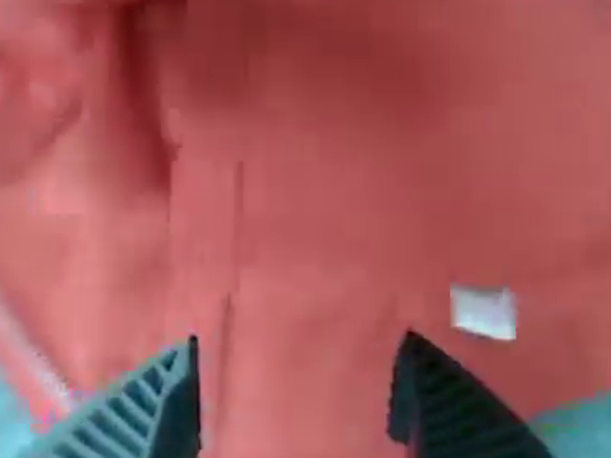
Question: Work out how far the point at (447, 10) is from the camera's viewpoint. Reply in plain English.
Answer: It's about 169 millimeters away.

Question: At what distance from the camera does the small white tag located at (483, 312) appear? Reply in plain English.
Answer: Looks like 193 millimeters.

Question: what is distance of the point at (224, 279) to the camera
Reply in plain English.
Answer: It's about 182 millimeters away.

Question: The point at (506, 260) is how far from the camera? Reply in plain English.
Answer: Maybe 189 millimeters.

